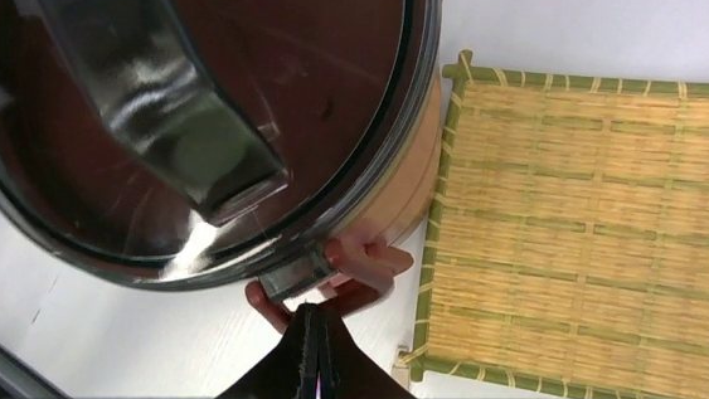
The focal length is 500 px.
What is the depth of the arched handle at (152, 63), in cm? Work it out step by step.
Real span ≈ 2.3 cm
Edges: (91, 104), (189, 40)
Span in pixels = sqrt((189 - 91)^2 + (104 - 40)^2) = 117 px
Depth = focal length * real span / span in pixels = 500 * 2.3 / 117 = 9.8 cm
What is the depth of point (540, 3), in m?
0.338
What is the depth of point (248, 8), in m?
0.143
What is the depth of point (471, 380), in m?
0.343
